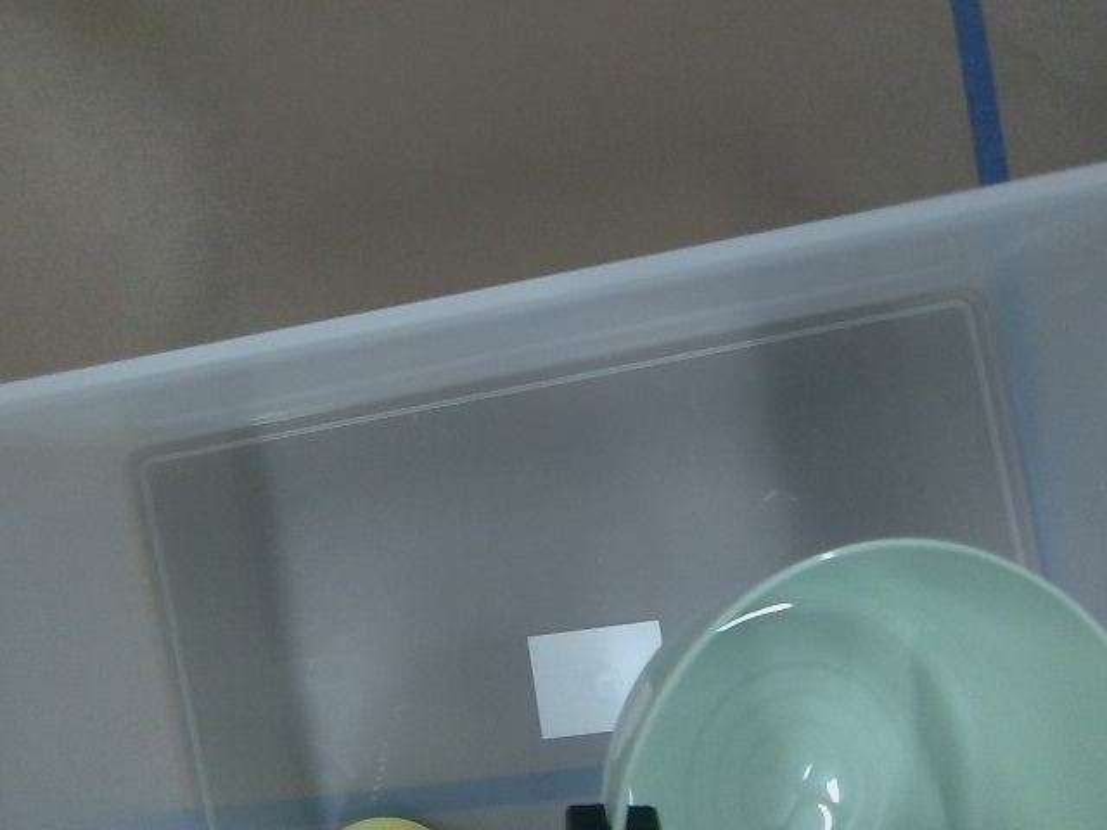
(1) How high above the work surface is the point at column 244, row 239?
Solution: It's 0.0 cm up.
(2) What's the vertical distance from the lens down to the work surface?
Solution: The camera is at 27.7 cm.
